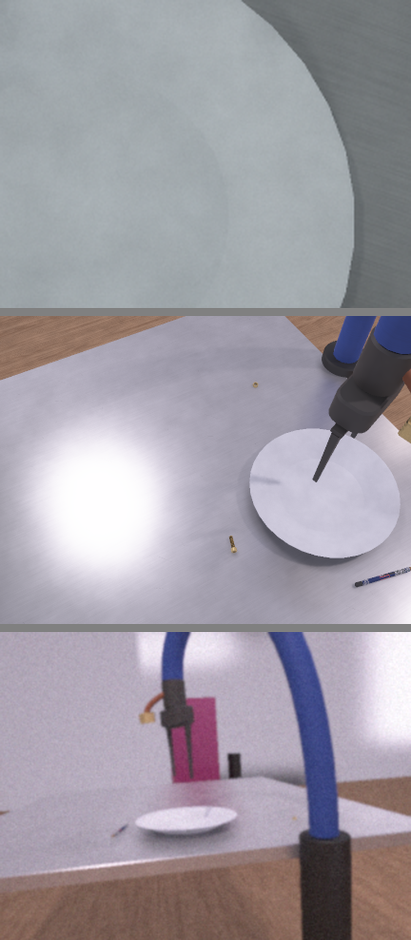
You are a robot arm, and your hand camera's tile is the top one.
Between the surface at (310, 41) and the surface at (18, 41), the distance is 136 millimetres.
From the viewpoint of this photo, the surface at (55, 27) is 226 millimetres away.
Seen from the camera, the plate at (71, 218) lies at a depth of 247 millimetres.
